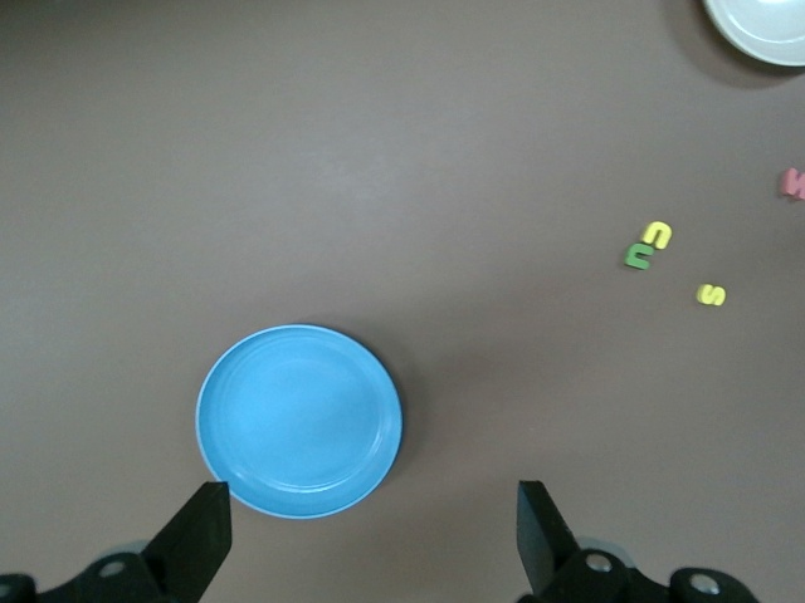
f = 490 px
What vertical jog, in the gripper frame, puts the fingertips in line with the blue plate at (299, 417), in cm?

7.7 cm down

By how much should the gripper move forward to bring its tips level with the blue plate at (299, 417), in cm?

roughly 31.8 cm

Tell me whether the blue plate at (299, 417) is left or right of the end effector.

left

